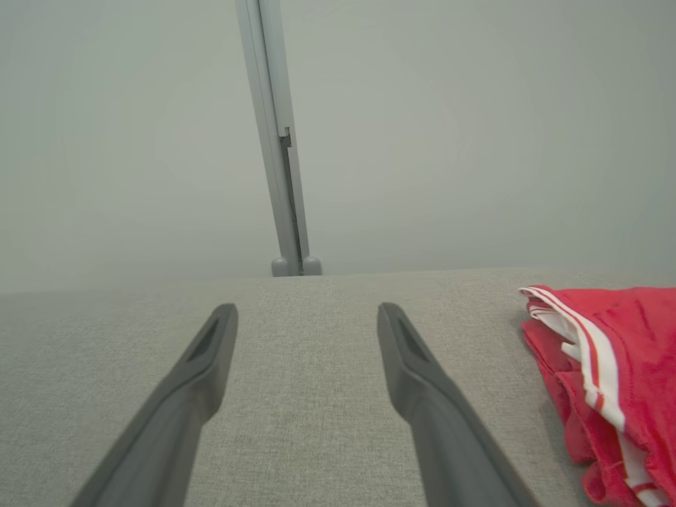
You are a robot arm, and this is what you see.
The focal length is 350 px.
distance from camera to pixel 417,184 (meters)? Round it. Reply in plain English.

Roughly 0.68 m.

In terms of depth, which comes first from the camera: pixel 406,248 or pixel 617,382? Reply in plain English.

Pixel 617,382 is closer.

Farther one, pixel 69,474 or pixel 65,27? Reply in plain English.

Looks like pixel 65,27.

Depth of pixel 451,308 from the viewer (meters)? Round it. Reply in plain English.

It's roughly 0.35 m from the lens.

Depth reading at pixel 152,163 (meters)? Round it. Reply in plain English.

Looks like 0.68 m.

